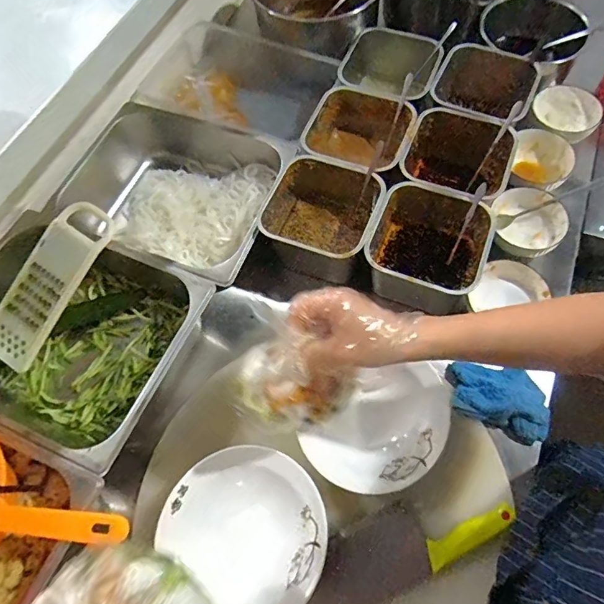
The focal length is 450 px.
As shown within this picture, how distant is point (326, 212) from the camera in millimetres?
736

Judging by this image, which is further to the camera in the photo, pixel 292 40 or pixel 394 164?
pixel 292 40

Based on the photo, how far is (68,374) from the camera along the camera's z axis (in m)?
0.682

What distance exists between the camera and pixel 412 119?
71.5 cm

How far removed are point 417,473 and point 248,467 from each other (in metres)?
0.202

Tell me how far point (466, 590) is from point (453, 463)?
136 mm

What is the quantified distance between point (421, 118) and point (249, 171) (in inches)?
11.71

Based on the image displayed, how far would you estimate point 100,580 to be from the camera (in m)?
0.390

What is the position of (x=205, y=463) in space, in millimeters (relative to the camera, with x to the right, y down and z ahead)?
(-115, 195, 561)

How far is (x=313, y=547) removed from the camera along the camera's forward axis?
0.512 meters

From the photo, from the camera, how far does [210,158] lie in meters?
0.808

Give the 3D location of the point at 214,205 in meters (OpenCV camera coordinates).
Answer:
(-0.141, -0.158, 0.738)

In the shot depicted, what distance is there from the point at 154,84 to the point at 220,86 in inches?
4.84

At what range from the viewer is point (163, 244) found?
2.314 feet

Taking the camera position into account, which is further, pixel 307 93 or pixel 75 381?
pixel 307 93

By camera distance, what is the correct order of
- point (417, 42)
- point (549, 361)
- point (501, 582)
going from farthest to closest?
point (417, 42) → point (501, 582) → point (549, 361)

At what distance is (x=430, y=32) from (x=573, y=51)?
10.69 inches

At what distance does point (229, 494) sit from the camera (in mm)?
548

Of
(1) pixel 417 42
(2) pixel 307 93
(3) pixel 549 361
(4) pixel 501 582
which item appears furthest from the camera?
(2) pixel 307 93

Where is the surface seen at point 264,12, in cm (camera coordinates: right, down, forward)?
(-6.7, -52.7, 80.4)

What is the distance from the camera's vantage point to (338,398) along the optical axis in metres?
0.477

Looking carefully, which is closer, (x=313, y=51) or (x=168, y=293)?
(x=168, y=293)

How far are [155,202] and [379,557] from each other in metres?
0.603
